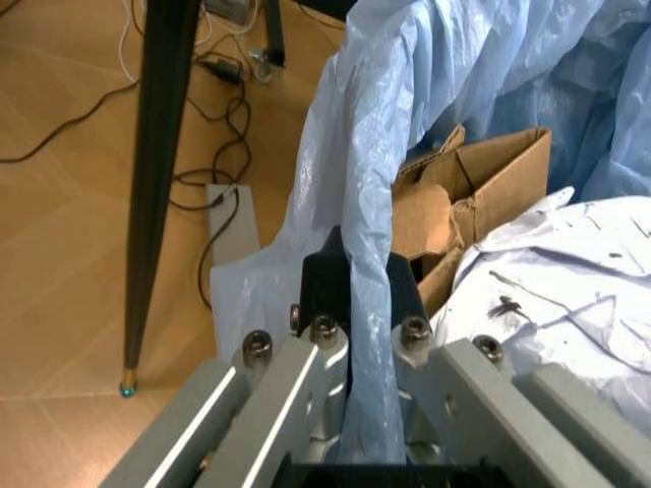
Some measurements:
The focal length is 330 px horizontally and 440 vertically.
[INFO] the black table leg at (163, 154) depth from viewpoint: 38.5 cm.
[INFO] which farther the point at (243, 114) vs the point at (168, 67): The point at (243, 114).
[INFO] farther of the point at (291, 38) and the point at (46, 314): The point at (291, 38).
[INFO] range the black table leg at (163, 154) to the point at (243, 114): 90.1 cm.
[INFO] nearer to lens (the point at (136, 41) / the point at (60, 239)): The point at (60, 239).
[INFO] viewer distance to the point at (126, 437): 68.1 cm.
